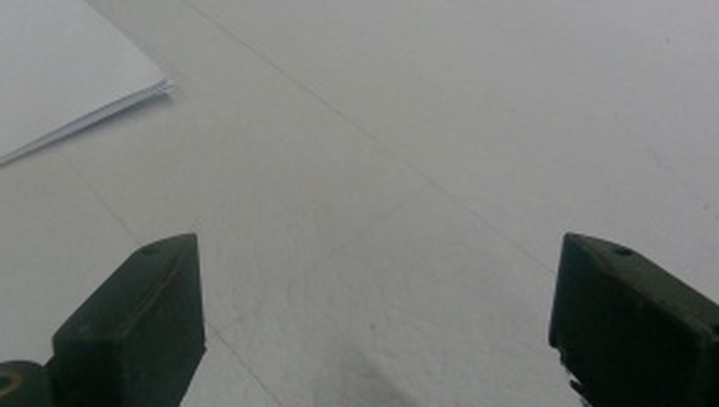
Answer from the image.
Q1. How much extra distance from the camera does pixel x=598, y=108 have compared with pixel x=179, y=127 (cm)? A rough figure will do. Return JSON.
A1. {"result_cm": 5}

Q2. Find which of pixel x=361, y=235 and pixel x=656, y=42 lies farther from the camera. Return JSON.
A2. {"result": "pixel x=656, y=42"}

Q3. How far does pixel x=493, y=352 lie from the point of view of this shot (cm)? A rough figure will do. Return JSON.
A3. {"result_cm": 15}

Q4. From the camera's point of view, which is nearer: pixel x=101, y=244 or pixel x=442, y=171? Return JSON.
A4. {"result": "pixel x=101, y=244"}

Q5. distance from pixel x=656, y=42 to pixel x=179, y=127 (cm)? A rough figure will do. Return JSON.
A5. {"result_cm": 24}

Q6. how far is pixel x=442, y=171 from pixel x=101, y=244 in real life
I need it in cm. A rough figure will do. Return JSON.
A6. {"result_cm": 12}

